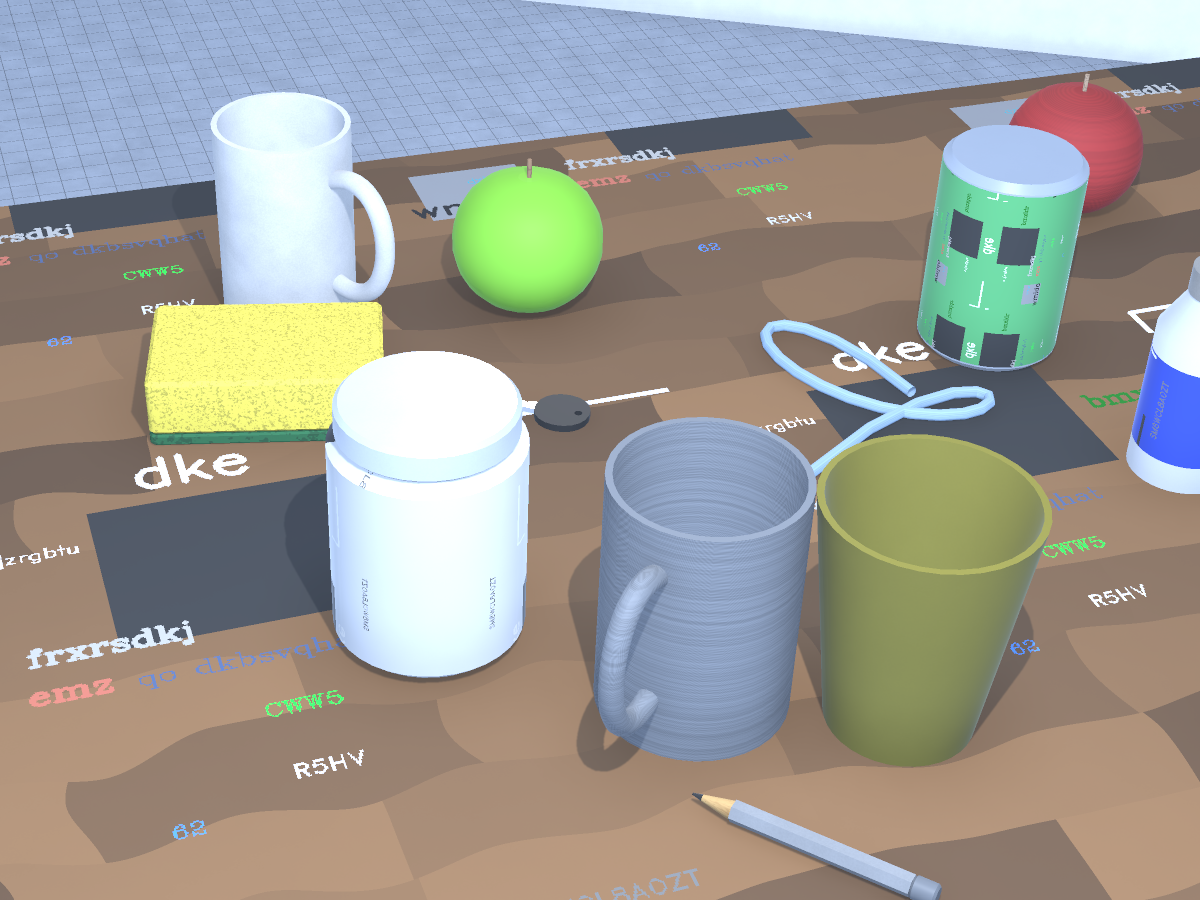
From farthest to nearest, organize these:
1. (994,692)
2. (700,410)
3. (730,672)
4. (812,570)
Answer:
(700,410)
(812,570)
(994,692)
(730,672)

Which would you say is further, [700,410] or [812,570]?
[700,410]

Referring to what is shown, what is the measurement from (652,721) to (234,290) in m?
0.38

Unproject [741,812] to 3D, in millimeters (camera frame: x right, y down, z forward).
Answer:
(55, 140, 791)

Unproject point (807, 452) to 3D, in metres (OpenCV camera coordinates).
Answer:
(0.102, 0.001, 1.005)

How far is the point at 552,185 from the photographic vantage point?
1.07m

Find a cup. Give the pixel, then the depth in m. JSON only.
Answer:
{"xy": [912, 619], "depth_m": 0.771}

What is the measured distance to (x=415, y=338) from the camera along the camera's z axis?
1076 mm

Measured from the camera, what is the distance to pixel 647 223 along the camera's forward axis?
1188mm

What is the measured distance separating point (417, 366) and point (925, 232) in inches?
17.76

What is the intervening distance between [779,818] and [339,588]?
0.21 m

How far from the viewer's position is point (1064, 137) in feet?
3.84

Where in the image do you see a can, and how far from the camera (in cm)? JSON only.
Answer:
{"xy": [1001, 246], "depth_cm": 102.6}

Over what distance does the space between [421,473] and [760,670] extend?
154mm

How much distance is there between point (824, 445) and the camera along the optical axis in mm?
1011

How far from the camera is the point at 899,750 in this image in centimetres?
82.1

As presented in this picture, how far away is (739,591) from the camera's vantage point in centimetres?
77.6

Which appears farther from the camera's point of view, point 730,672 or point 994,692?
point 994,692

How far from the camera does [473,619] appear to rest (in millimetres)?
840
